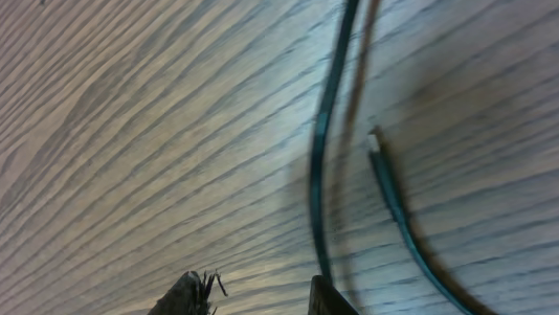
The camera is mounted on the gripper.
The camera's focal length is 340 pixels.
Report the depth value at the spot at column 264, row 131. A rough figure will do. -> 15 centimeters
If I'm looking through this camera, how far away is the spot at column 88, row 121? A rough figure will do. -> 18 centimeters
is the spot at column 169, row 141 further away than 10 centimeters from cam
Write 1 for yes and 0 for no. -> 1
